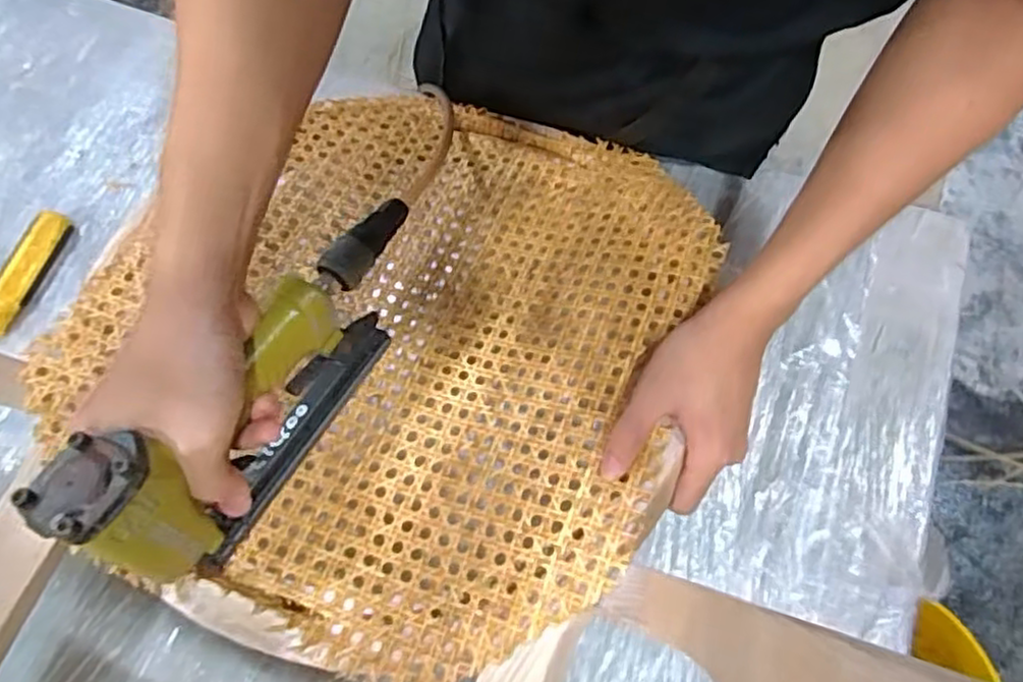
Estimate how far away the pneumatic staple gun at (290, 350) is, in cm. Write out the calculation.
Opposite edges: (11, 502), (408, 205)
True size ≈ 29.5 cm
Apparent size = √((408 - 11)² + (502 - 205)²) = 496 px
Focal length ≈ 710 px
Depth = focal length · true size / apparent size = 710 · 29.5 / 496 = 42.2 cm
